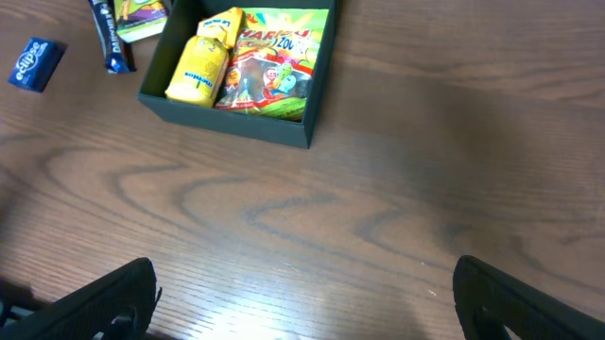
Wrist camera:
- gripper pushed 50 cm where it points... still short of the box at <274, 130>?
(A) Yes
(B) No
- B
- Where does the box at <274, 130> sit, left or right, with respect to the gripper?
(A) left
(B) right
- A
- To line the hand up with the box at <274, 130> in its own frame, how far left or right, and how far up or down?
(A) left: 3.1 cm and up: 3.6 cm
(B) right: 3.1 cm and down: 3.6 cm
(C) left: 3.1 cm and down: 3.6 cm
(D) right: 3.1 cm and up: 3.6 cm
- C
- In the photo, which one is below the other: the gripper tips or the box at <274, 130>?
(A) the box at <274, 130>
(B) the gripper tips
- B
